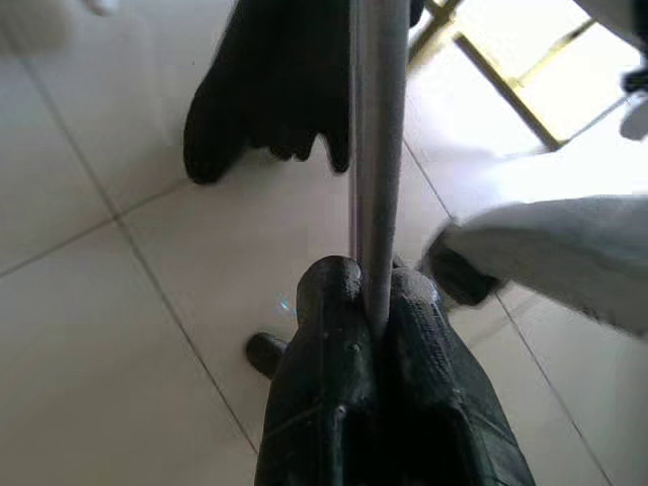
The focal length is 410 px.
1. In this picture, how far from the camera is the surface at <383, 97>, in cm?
6.1 cm
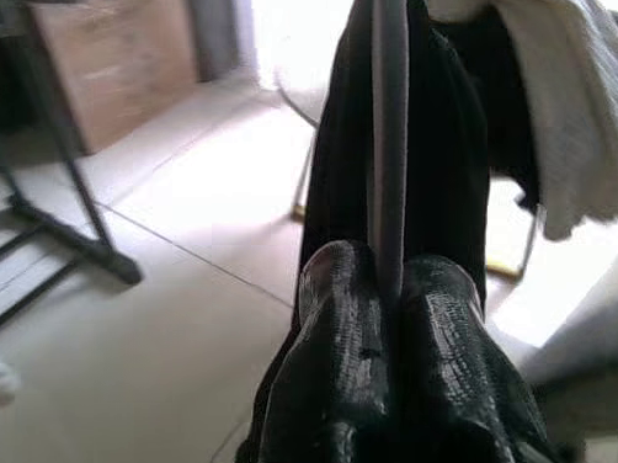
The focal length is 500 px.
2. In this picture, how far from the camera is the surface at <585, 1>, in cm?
58.0 cm
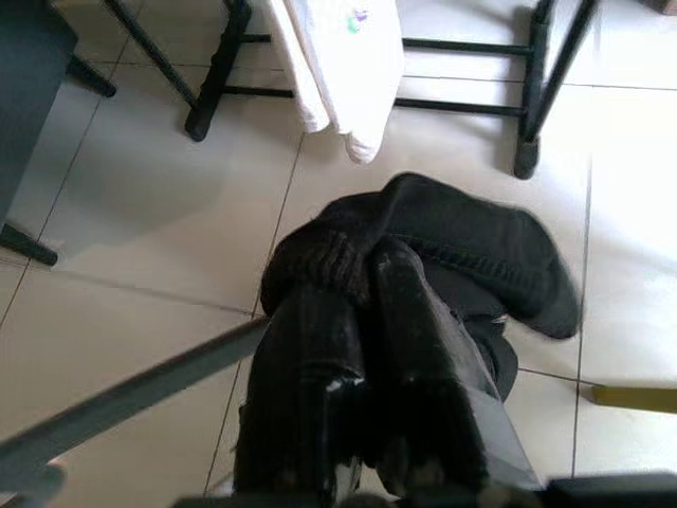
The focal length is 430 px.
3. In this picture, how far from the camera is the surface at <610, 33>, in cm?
74.1 cm
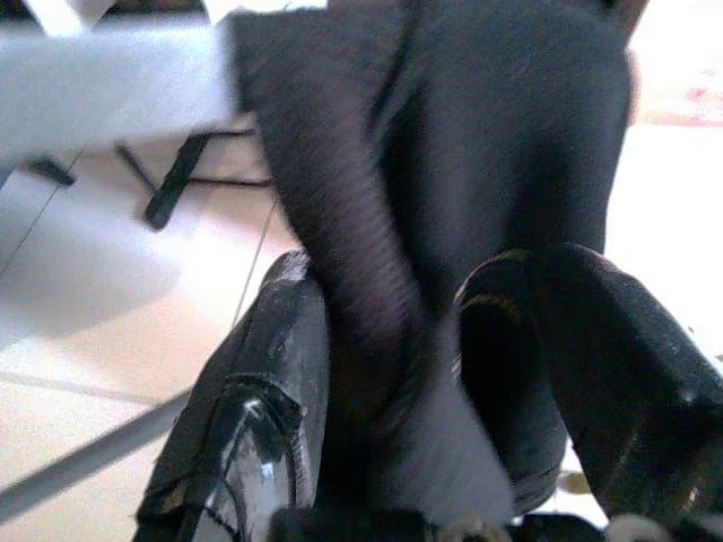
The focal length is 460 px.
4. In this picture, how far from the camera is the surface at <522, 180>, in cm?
10.1 cm
